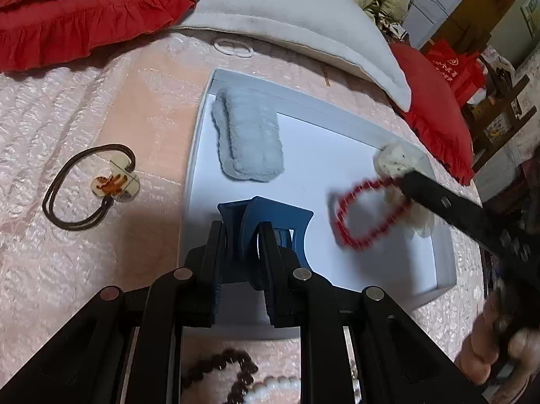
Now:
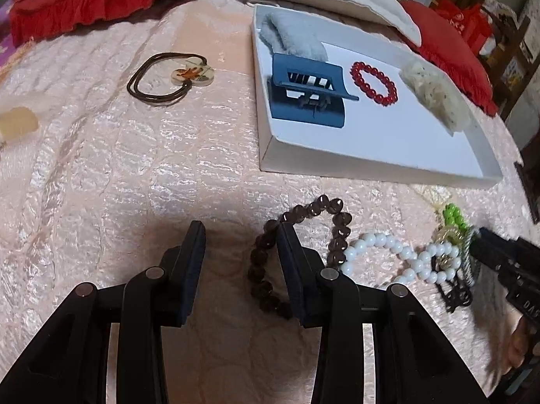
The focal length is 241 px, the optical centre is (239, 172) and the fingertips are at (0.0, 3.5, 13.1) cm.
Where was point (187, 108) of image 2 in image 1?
[103, 237]
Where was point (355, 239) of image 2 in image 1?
[259, 382]
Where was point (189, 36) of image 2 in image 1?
[123, 114]
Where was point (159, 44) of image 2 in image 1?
[85, 128]
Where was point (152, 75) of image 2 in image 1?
[71, 182]
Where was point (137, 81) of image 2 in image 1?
[53, 196]
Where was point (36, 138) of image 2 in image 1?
out of view
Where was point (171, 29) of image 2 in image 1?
[104, 100]
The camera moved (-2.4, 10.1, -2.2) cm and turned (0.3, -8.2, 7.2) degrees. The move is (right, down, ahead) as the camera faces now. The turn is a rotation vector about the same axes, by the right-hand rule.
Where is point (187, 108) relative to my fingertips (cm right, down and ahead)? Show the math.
In image 1: (103, 237)
Lens distortion: too large to triangulate
Estimated depth ≈ 17.0 cm
Right of the camera ≈ -3.9 cm
Down from the camera ≈ -4.8 cm
Offset = (right, down, depth) − fingertips = (-3.9, -4.8, 17.0) − (0.0, 3.5, 13.1) = (-3.9, -8.3, 3.9) cm
If I closed now, would that point be between the fingertips? no
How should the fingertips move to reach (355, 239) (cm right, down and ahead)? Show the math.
In image 1: (259, 382)
Lens distortion: too large to triangulate
Estimated depth ≈ 13.6 cm
Right of the camera ≈ 7.3 cm
Down from the camera ≈ 4.3 cm
Offset = (right, down, depth) − fingertips = (7.3, 4.3, 13.6) − (0.0, 3.5, 13.1) = (7.3, 0.8, 0.5) cm
If I closed now, would that point be between the fingertips? no
